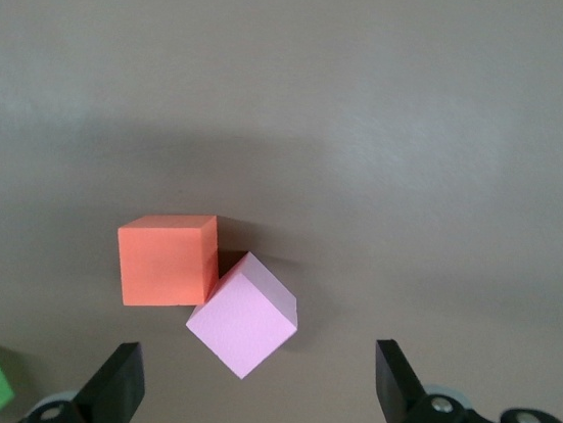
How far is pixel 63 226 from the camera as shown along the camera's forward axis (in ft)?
1.17

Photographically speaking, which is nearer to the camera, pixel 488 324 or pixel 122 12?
pixel 122 12

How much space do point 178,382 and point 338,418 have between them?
153 mm

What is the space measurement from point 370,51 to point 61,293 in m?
0.35

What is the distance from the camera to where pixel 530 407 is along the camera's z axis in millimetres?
357

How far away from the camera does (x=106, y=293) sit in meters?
0.36

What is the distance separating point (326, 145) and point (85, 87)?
213mm

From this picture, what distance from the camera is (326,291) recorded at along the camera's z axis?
1.157 ft

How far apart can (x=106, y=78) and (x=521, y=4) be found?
347 millimetres

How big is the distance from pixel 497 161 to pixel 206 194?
0.25 metres

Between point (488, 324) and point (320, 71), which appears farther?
point (488, 324)

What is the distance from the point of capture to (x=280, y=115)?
33.2 cm

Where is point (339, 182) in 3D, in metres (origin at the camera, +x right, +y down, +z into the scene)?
(0.050, -0.025, 0.337)

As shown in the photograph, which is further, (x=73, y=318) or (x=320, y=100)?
(x=73, y=318)

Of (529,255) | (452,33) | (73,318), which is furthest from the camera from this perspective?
(73,318)

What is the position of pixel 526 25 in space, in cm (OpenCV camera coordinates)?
(19.8, -15.1, 31.0)

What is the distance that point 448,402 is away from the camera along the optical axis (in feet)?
0.34

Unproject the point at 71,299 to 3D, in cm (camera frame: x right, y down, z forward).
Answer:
(-19.4, 8.2, 36.7)

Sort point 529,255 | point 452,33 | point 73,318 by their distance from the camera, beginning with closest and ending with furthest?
point 452,33 < point 529,255 < point 73,318

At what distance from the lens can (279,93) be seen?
0.33 m

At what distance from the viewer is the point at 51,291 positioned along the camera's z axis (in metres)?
0.37

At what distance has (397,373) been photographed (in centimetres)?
12.3

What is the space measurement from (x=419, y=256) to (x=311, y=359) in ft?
0.44
